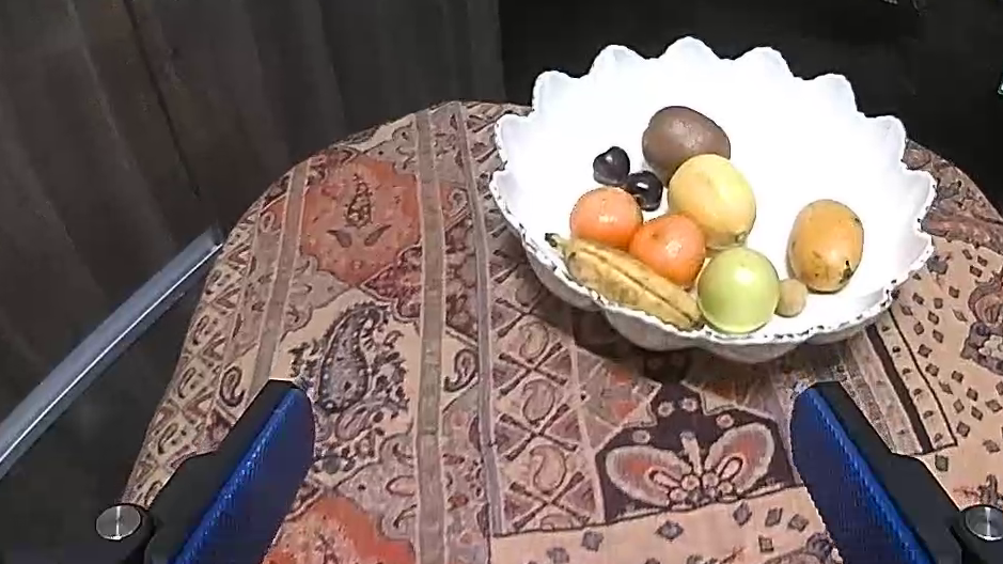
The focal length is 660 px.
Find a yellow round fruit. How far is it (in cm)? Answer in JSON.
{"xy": [705, 189], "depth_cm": 39.6}
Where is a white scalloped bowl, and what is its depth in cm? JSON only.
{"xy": [800, 136], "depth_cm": 46.9}
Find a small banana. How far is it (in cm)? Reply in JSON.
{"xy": [604, 271], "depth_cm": 36.7}
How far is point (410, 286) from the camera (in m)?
0.416
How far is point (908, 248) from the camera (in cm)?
35.3
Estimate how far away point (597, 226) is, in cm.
40.4
